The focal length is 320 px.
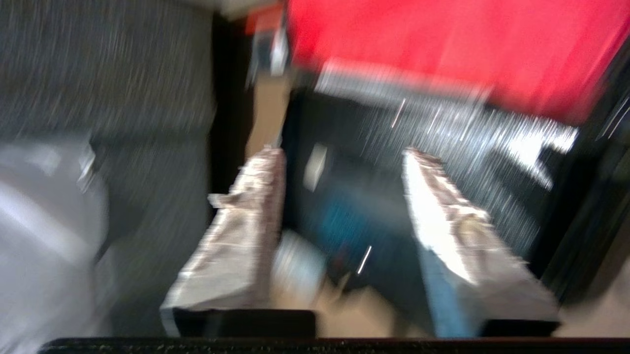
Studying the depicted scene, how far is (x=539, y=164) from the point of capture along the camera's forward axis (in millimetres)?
216

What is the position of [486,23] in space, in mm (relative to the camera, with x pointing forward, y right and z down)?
(238, 130, -119)

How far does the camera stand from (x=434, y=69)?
26.4 centimetres

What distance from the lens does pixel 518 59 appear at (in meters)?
0.221

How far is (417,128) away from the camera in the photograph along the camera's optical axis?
274mm

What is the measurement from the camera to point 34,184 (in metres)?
0.489

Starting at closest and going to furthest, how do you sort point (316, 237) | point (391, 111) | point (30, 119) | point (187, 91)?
point (391, 111)
point (316, 237)
point (30, 119)
point (187, 91)

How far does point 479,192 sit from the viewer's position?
0.245 metres

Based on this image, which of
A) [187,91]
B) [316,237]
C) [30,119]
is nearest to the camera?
[316,237]

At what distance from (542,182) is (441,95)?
9.8 cm

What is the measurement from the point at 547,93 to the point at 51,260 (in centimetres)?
70.1

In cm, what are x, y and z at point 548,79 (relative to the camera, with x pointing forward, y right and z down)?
(20.8, 15.5, -6.7)

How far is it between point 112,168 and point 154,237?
0.159 meters

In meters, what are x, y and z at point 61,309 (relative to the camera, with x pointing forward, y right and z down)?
(0.550, -0.441, 0.224)

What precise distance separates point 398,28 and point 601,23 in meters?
0.143

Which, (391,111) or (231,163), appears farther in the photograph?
(231,163)

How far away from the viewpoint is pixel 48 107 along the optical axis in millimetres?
463

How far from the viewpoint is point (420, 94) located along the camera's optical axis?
271 mm

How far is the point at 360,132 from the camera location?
31.6 centimetres

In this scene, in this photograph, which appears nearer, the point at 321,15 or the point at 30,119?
the point at 321,15

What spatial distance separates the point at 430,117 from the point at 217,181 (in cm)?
56.9

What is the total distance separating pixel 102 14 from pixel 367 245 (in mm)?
525

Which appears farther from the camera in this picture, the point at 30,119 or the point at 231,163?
the point at 231,163
